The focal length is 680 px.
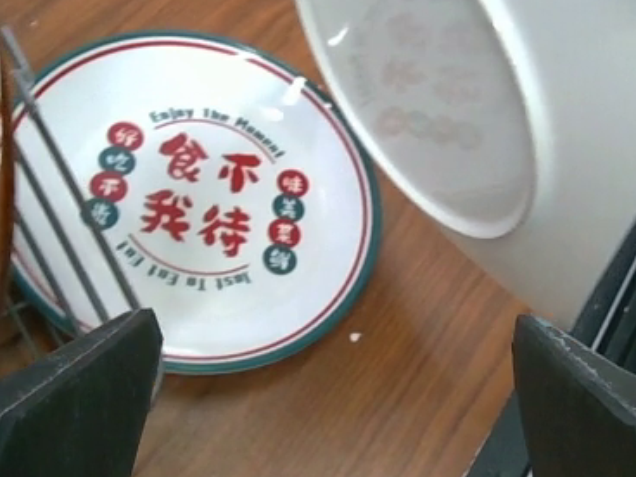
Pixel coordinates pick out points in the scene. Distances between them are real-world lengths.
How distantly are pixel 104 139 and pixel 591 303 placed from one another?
1.018ft

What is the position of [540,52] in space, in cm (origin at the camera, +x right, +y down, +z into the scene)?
(6.6, -5.5, 19.3)

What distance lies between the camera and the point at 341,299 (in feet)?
1.157

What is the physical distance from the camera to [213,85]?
399 millimetres

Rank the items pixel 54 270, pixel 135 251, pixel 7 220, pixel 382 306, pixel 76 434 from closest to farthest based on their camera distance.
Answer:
pixel 76 434
pixel 7 220
pixel 54 270
pixel 135 251
pixel 382 306

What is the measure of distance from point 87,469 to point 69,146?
269 mm

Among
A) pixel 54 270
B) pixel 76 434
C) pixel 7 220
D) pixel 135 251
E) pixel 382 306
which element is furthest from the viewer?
pixel 382 306

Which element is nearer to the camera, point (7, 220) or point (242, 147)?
point (7, 220)

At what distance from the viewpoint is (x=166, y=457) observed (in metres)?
0.320

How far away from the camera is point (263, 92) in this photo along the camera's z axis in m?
0.405

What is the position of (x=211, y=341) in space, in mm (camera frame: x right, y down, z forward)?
(-50, 49, 328)

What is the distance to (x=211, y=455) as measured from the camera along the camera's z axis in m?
0.326

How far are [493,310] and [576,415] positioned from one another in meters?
0.302

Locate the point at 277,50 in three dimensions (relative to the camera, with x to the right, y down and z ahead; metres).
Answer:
(-0.026, -0.121, 0.436)

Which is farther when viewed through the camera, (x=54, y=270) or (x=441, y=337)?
(x=441, y=337)

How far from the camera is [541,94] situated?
199mm

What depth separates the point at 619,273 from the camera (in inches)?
17.23

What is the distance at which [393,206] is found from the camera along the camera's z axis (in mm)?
409

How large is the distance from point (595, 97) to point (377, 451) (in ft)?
0.735

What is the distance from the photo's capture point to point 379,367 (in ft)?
1.199

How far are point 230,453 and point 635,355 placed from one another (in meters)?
0.247

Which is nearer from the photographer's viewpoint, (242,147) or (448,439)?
(448,439)

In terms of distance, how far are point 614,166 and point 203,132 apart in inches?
9.99
